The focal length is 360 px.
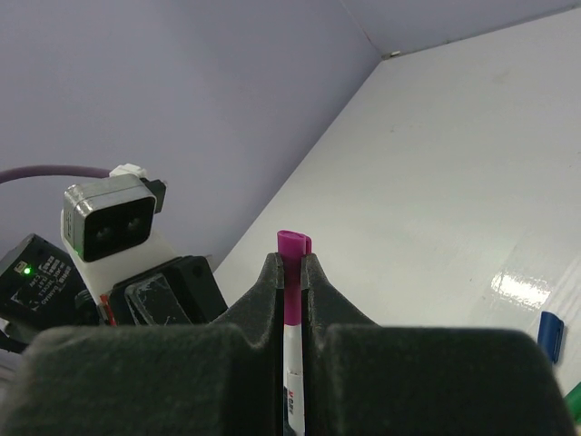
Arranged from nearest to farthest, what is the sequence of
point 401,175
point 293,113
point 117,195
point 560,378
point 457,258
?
point 117,195 < point 560,378 < point 457,258 < point 401,175 < point 293,113

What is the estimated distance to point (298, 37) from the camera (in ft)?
2.53

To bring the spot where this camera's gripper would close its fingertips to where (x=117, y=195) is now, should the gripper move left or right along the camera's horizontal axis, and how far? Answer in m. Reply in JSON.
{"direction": "left", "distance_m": 0.096}

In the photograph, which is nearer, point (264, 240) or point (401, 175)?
point (401, 175)

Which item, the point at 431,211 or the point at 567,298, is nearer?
the point at 567,298

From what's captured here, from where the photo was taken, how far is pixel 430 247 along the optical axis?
399mm

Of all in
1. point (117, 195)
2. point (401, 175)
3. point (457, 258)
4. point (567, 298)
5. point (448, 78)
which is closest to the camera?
point (117, 195)

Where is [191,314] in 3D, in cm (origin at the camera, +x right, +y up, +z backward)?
(-6.5, -5.6, -21.8)

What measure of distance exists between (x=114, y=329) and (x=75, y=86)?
0.74m

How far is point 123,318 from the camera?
198 millimetres

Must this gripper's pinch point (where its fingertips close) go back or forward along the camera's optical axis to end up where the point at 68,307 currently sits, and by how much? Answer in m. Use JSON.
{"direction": "forward", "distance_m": 0.088}

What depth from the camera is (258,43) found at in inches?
29.12

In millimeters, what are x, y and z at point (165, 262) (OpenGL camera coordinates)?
(-86, -26, -234)

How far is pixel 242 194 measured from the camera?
801 mm

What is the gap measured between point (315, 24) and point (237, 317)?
83.7 centimetres

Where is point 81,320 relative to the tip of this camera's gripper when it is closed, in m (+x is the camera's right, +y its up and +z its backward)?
(-0.148, -0.052, -0.095)

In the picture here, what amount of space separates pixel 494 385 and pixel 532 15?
0.70 m

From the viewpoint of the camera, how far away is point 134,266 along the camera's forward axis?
8.56 inches

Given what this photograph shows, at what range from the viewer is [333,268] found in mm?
499

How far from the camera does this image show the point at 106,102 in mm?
652

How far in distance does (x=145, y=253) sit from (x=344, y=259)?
31.8cm

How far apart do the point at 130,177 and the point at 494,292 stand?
1.013 ft

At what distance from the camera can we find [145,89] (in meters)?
0.67

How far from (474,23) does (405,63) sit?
0.14 meters

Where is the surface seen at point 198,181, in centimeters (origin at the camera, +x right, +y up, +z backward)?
(-20.8, 8.8, -75.4)

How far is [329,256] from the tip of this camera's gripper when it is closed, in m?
0.38

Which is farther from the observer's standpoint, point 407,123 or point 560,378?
point 407,123
